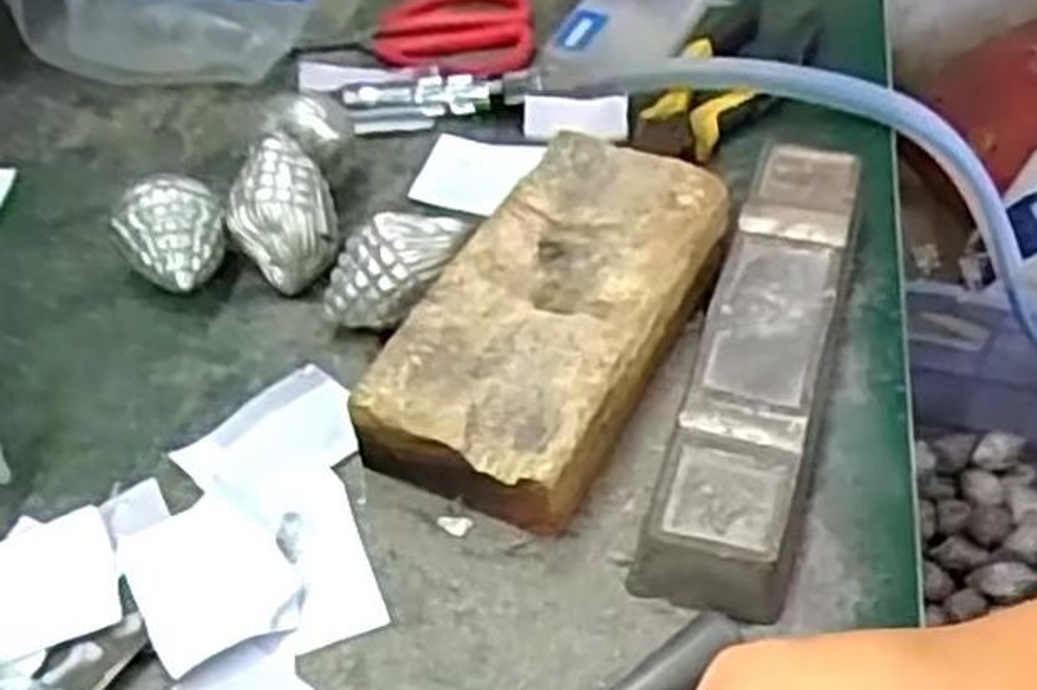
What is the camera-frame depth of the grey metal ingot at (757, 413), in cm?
48.6
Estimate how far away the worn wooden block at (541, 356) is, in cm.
48.4
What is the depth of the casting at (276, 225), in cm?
52.9
